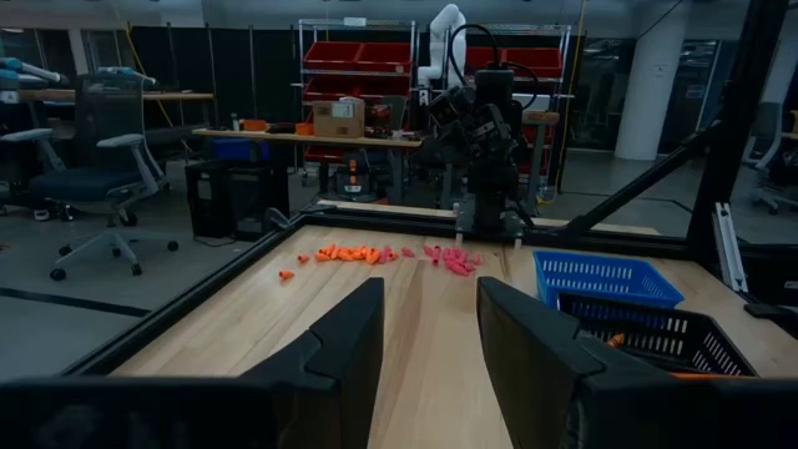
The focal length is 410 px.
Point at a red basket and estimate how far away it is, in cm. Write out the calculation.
Location: (383, 56)
Opposite edges: (358, 56), (409, 58)
Apparent size = √((409 - 358)² + (58 - 56)²) = 51 px
Actual size ≈ 47.2 cm
Distance = focal length · actual size / apparent size = 410 · 47.2 / 51 = 379.5 cm
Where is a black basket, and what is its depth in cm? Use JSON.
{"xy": [677, 338], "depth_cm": 43.1}
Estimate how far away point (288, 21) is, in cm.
450.2
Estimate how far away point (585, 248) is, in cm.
72.8
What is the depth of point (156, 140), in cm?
323.7
